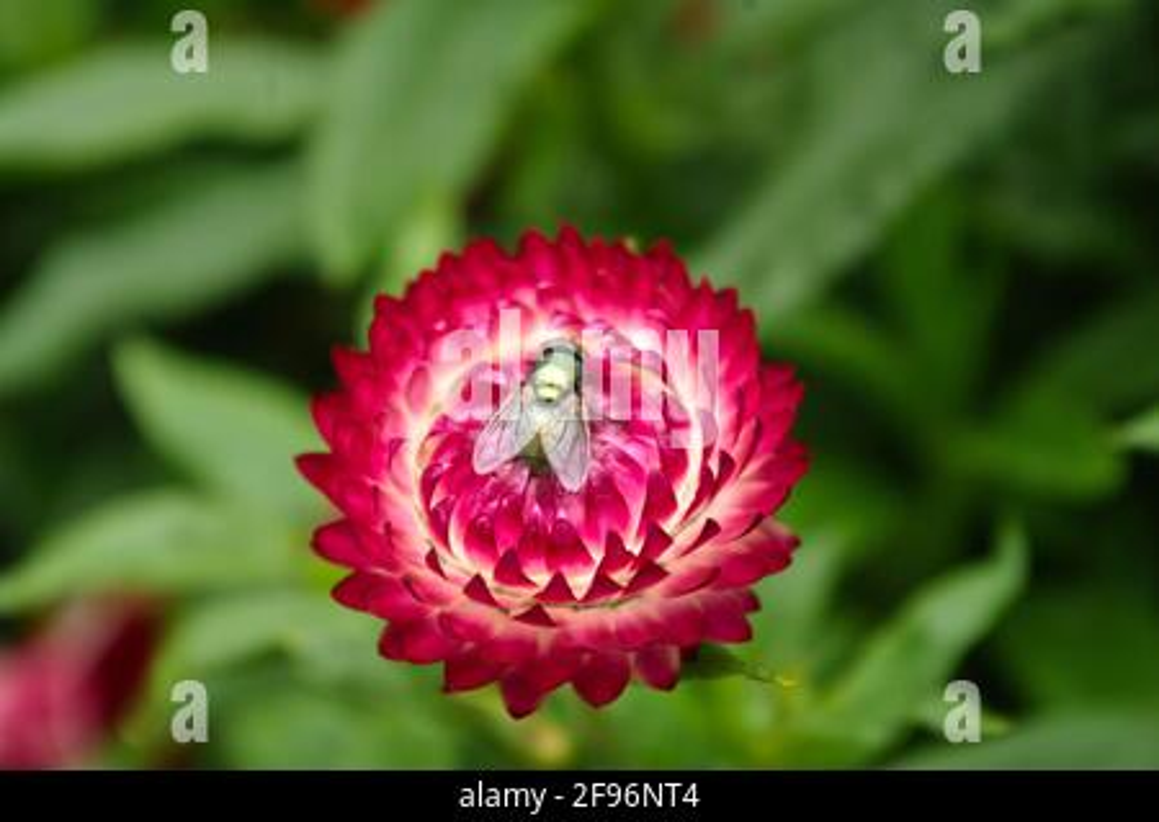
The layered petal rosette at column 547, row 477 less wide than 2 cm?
no
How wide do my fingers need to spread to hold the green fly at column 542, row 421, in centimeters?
about 0.7 cm
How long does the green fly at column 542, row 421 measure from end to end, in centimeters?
about 1.1 cm
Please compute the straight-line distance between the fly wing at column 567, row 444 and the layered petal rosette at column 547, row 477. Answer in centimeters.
about 0.3 cm
